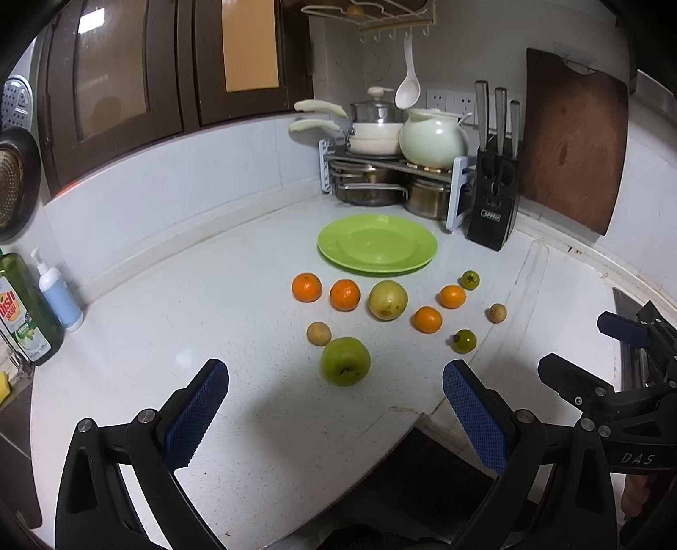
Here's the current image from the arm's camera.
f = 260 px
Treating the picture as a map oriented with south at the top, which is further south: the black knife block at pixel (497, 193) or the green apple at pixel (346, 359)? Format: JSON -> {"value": "the black knife block"}
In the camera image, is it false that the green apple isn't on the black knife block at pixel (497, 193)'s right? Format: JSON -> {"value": "no"}
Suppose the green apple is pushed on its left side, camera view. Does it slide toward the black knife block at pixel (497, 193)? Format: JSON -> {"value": "yes"}
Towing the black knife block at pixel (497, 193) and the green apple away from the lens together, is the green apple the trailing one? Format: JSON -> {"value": "yes"}
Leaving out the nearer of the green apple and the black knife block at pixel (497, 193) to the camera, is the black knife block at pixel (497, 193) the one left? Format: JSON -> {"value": "yes"}
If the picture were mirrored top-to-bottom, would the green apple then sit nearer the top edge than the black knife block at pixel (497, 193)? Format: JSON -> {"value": "yes"}
